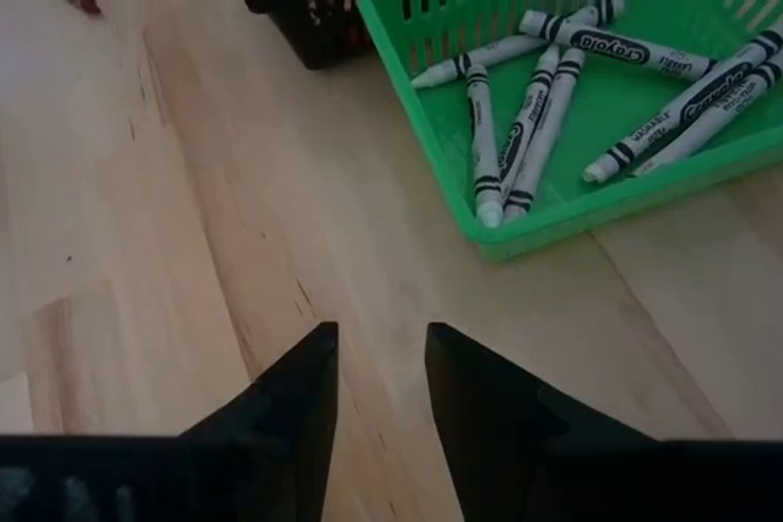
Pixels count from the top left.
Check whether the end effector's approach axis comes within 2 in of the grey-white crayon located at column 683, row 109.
No.
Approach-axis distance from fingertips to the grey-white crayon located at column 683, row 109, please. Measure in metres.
0.078 m.
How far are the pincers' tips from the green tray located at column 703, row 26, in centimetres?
19.1 cm.
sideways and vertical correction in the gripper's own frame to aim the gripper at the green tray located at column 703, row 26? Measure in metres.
0.133 m right / 0.081 m up.
